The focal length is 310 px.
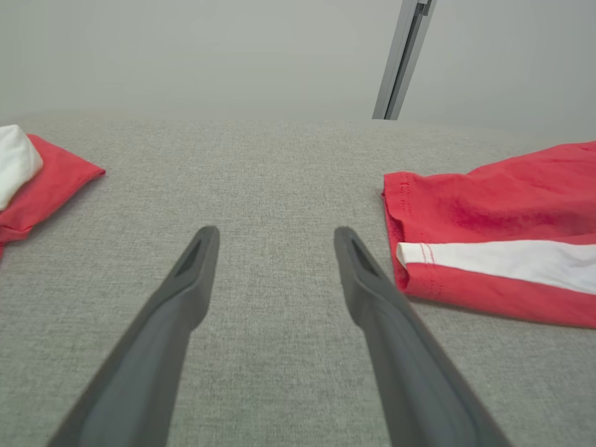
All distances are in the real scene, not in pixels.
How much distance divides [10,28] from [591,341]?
94.2 cm

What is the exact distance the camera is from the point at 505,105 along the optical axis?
27.77 inches

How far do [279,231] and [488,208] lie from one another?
149 mm

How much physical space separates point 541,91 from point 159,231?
2.832ft

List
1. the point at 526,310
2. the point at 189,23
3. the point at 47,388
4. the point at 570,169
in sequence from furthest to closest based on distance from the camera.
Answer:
the point at 189,23 > the point at 570,169 > the point at 526,310 > the point at 47,388

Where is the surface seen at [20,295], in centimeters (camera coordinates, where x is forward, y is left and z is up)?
(15.9, 15.4, -4.0)

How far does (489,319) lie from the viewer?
0.176 meters

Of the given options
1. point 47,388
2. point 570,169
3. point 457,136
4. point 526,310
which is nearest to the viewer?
point 47,388

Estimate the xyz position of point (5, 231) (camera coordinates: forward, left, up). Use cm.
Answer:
(17.2, 17.8, -0.5)

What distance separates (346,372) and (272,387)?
0.036 metres

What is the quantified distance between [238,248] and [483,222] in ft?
0.567

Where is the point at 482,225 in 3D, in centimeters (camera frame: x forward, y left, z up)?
(22.0, -13.1, -0.1)

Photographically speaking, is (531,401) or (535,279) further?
(535,279)

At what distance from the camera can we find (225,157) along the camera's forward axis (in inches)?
11.06

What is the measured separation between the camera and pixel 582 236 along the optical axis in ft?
0.658

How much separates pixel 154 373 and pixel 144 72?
71.4cm

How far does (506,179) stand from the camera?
23.2cm

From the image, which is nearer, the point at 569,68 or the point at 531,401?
the point at 531,401

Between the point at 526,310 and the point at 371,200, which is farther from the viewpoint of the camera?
the point at 371,200

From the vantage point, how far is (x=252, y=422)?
5.13 inches

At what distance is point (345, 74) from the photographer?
63.7cm

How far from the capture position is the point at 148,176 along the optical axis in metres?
0.247

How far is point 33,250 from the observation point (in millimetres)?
181
